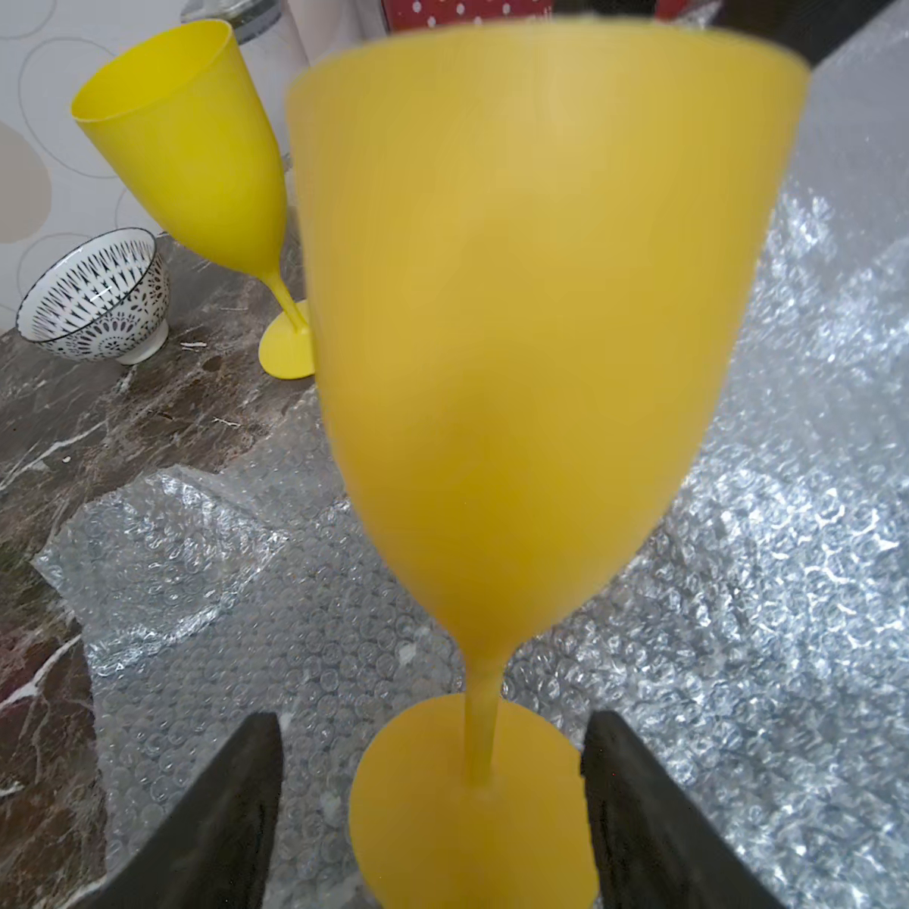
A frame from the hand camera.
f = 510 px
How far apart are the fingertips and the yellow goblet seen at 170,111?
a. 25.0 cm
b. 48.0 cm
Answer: a
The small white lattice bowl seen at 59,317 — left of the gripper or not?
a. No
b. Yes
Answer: b
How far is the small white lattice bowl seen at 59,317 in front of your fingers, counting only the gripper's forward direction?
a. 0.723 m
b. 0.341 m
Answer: b
